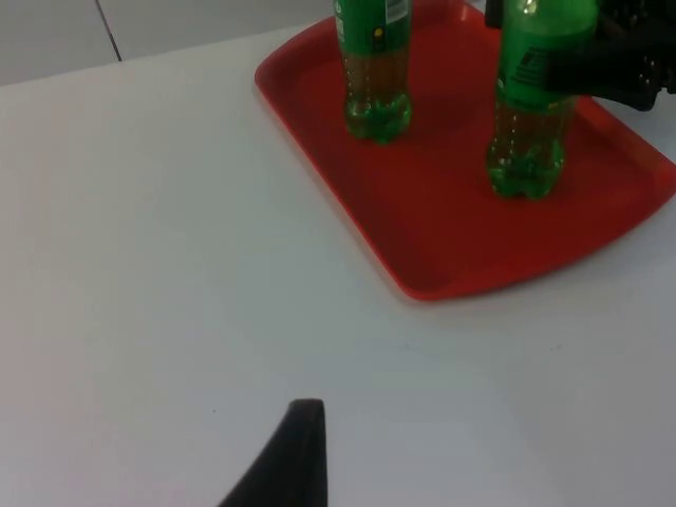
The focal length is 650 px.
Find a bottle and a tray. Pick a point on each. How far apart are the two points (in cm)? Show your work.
Bottle: at (526, 155), depth ~ 50.2 cm
Tray: at (416, 194), depth ~ 54.7 cm
Gap across the image ~ 8.3 cm
Depth gap = 54.7 - 50.2 = 4.5 cm
Distance = sqrt(gap across the image**2 + depth gap**2) = sqrt(8.3**2 + 4.5**2) = 9.4 cm
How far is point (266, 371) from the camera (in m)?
0.452
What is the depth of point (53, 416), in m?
0.441
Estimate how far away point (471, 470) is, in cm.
39.9
